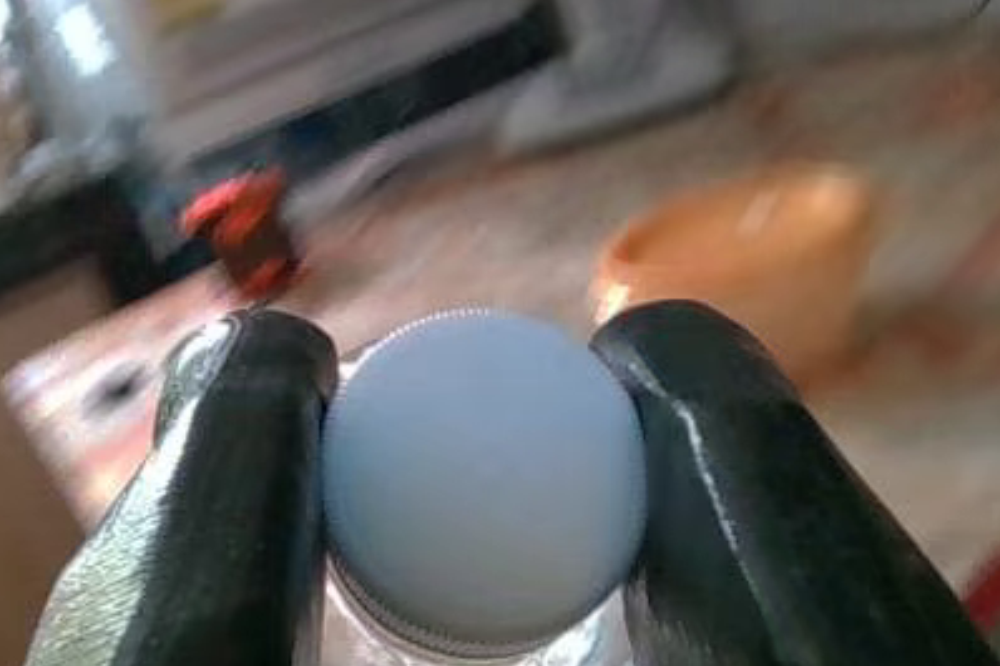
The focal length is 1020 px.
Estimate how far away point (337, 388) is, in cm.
9.9
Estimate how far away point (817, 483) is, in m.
0.070
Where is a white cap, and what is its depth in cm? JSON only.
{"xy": [483, 443], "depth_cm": 8.5}
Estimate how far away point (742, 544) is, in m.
0.067
